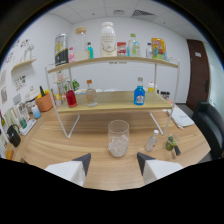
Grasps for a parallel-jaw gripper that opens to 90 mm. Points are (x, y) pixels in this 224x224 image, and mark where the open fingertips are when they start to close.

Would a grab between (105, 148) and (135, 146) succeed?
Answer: No

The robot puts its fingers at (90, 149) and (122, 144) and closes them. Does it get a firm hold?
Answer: No

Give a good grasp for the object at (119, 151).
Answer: [[105, 133], [131, 133]]

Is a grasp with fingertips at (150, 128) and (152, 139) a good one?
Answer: No

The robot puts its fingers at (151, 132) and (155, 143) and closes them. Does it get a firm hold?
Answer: Yes

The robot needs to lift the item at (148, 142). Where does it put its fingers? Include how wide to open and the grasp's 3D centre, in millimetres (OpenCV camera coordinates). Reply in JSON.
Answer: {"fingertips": [[145, 135], [161, 142]], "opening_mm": 67, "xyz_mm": [149, 93, 278]}

